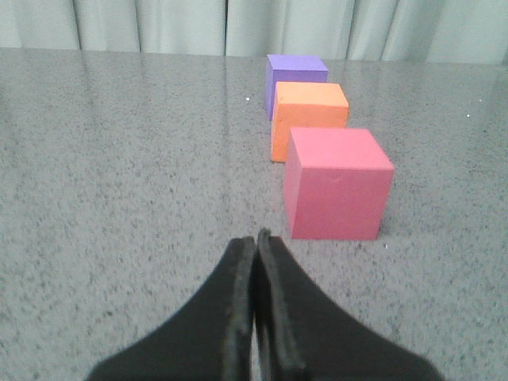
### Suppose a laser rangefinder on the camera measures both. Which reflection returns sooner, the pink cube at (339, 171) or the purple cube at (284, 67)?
the pink cube

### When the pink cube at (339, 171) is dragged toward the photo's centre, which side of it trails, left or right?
right

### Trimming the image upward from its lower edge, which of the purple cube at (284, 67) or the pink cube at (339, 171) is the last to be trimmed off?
the purple cube

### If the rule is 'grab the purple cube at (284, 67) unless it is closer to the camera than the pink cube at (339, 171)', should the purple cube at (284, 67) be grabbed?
yes

